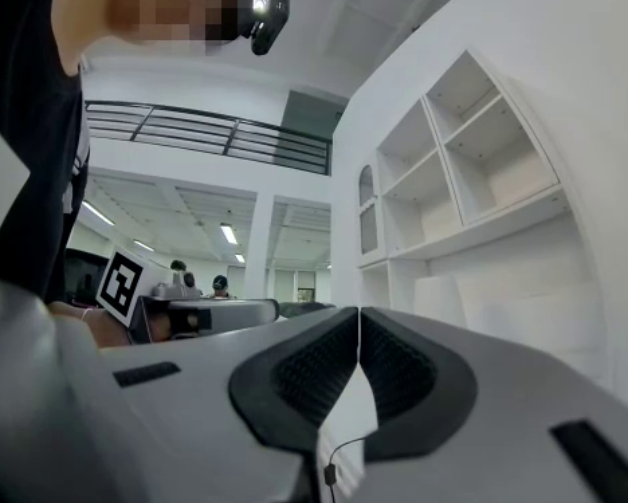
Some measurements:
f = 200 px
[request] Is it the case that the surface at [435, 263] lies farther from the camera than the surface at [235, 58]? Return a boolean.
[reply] false
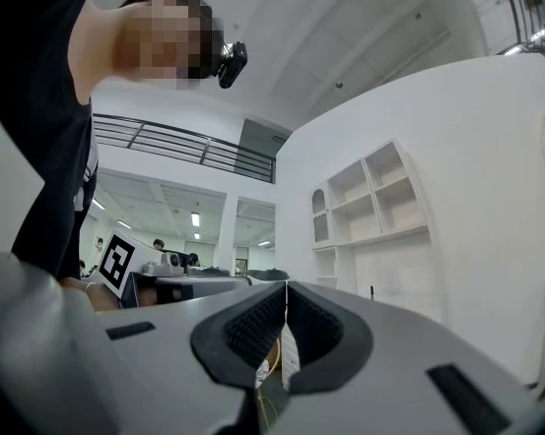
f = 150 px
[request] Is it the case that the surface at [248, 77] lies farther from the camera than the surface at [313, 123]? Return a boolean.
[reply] true
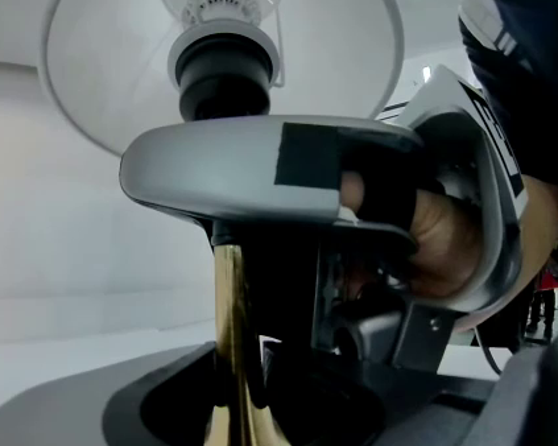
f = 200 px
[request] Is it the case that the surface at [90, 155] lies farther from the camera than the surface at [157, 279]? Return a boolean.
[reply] false
